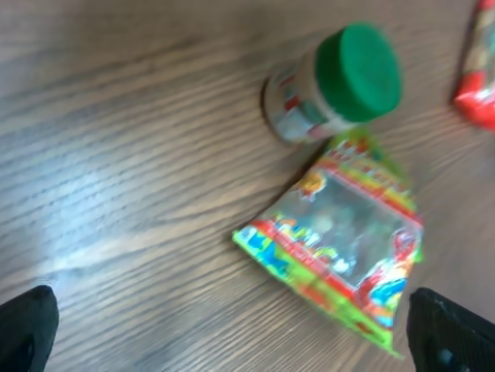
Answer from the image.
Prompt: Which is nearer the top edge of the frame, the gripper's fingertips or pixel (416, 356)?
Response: The gripper's fingertips.

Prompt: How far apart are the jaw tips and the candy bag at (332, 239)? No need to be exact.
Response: 6 inches.

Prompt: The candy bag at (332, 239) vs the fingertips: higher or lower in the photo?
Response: Higher.

